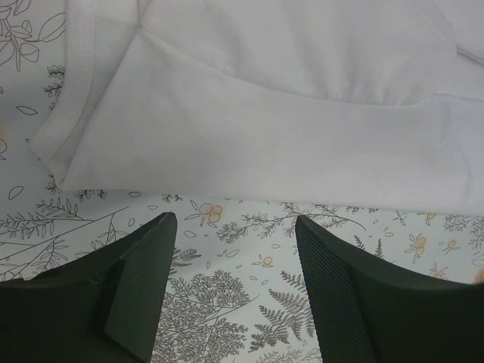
left or right of the gripper, the white cloth near (277, 100)? Tell me briefly.
Hmm, right.
How far must you still advance to be level with the white cloth near (277, 100)? In centimetres, please. Tell me briefly.
9.0 cm along the approach axis.
